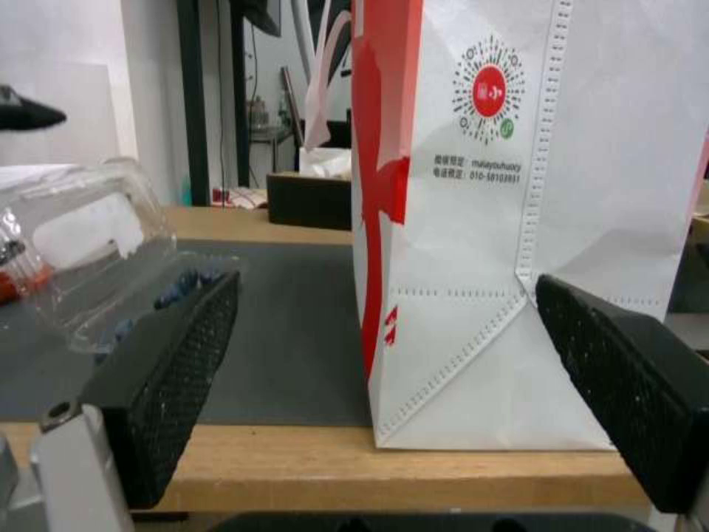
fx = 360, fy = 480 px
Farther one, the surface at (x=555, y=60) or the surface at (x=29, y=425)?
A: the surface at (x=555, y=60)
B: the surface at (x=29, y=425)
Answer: B: the surface at (x=29, y=425)
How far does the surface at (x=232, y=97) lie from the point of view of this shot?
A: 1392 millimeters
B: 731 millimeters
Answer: A: 1392 millimeters
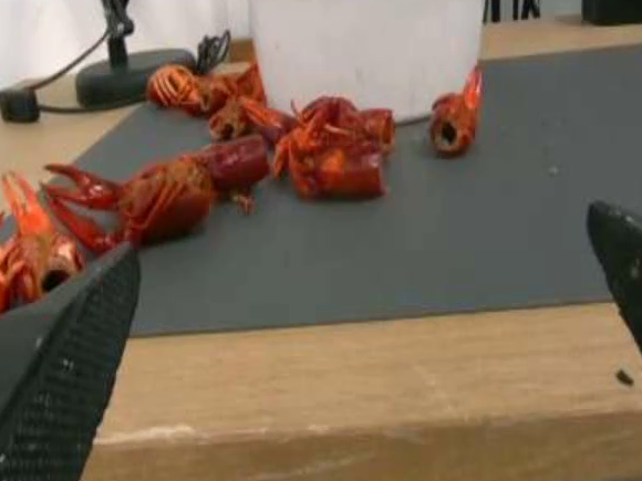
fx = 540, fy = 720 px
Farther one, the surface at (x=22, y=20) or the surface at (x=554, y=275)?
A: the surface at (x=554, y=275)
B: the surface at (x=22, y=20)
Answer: B: the surface at (x=22, y=20)
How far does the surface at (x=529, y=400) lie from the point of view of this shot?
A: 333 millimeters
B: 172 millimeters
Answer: B: 172 millimeters
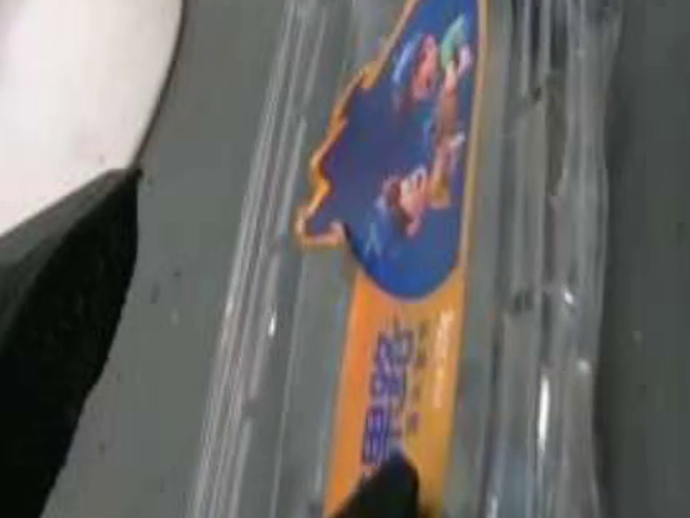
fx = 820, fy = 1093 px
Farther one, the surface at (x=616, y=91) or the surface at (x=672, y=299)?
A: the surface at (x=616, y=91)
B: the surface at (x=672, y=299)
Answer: A: the surface at (x=616, y=91)
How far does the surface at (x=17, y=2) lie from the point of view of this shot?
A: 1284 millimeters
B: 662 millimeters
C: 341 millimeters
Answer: C: 341 millimeters
